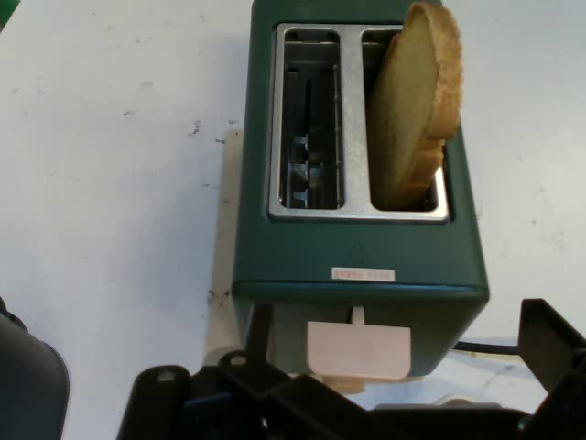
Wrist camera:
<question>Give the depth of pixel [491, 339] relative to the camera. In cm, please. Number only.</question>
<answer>42.4</answer>
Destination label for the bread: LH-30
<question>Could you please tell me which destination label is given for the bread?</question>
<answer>The destination label for the bread is LH-30.</answer>
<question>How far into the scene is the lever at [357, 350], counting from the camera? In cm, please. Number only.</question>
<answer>26.6</answer>
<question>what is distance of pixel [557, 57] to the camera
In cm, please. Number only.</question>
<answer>58.1</answer>
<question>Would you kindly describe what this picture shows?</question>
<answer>A dark green two-slot toaster stands on a white surface with a slice of bread in its right slot, and dark gripper parts are visible at the bottom.</answer>
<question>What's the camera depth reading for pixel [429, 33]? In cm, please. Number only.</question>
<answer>28.0</answer>
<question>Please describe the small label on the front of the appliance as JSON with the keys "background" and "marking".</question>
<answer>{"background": "whitish", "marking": "small reddish characters"}</answer>
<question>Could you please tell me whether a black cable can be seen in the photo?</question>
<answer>Yes, it can.</answer>
